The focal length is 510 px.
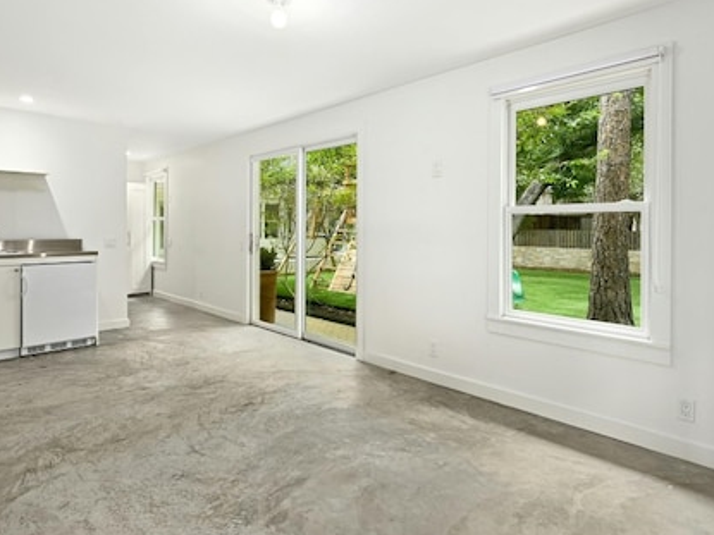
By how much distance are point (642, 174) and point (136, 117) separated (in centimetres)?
498

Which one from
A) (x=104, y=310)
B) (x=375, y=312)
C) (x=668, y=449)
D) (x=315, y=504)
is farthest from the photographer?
(x=104, y=310)

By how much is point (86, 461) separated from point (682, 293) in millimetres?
3312

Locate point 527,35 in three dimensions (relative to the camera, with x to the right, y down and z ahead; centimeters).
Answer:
(109, -150, 321)

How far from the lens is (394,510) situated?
91.6 inches

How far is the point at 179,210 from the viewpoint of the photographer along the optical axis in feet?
25.9

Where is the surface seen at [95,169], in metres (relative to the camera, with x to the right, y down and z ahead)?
(-3.05, -1.15, 5.86)

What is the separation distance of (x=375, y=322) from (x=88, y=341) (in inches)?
116

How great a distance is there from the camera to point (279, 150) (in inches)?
230

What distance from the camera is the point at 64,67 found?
3.89 metres

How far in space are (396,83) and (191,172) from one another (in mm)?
4310

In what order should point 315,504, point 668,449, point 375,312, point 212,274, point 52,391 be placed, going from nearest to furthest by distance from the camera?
point 315,504
point 668,449
point 52,391
point 375,312
point 212,274

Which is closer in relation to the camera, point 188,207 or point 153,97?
point 153,97

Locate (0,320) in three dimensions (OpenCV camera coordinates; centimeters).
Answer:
(-322, 47, 463)

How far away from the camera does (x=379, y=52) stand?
139 inches

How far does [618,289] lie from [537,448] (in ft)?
3.59

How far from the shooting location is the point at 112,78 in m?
4.15

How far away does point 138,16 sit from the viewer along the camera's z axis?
2.95 metres

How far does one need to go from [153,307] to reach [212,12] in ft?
18.7

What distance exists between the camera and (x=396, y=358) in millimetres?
4561

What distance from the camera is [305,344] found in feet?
17.9

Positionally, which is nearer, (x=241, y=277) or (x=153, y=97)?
(x=153, y=97)

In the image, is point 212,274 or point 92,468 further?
point 212,274
